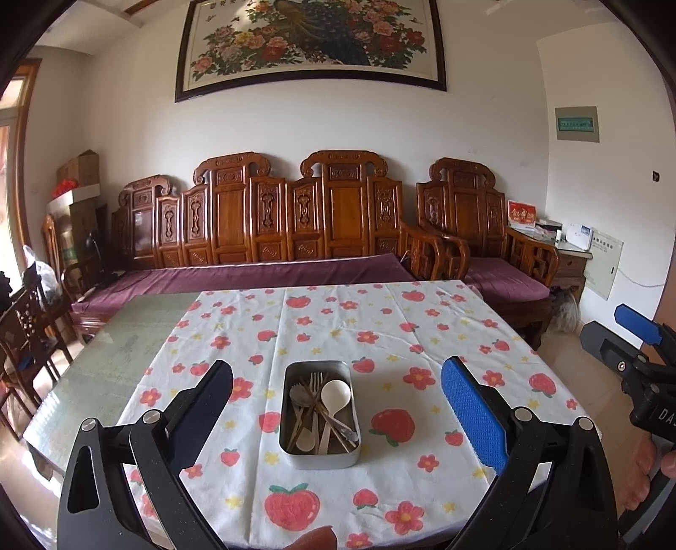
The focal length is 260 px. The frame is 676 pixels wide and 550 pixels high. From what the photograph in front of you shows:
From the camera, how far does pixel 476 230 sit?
153.4 cm

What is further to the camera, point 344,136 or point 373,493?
point 344,136

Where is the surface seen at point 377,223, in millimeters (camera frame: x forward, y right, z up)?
(1506, 235, 383)

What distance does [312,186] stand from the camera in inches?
56.86

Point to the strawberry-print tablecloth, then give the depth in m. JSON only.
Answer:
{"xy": [380, 339], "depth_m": 0.641}

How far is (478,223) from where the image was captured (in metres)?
1.526

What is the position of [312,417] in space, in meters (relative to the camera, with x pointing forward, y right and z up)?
(0.422, -0.045, -0.230)

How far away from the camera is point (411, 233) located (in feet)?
4.255

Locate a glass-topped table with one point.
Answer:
(127, 339)

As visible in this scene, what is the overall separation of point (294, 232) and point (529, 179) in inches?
71.73

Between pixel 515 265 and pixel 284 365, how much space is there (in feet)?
5.255

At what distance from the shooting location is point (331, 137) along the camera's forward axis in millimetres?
1378

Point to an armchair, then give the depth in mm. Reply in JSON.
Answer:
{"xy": [499, 262], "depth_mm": 1432}

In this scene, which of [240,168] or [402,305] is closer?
[402,305]

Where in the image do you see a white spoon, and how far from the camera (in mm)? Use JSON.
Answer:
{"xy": [335, 396], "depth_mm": 452}

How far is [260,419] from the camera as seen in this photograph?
0.416 meters

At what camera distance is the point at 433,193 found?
58.63 inches

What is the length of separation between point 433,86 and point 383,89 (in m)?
0.346

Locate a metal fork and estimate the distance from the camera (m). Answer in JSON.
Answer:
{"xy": [315, 381], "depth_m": 0.484}

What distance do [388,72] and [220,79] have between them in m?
1.067

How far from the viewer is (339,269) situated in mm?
1350

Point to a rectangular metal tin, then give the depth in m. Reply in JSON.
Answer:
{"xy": [320, 456], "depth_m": 0.307}
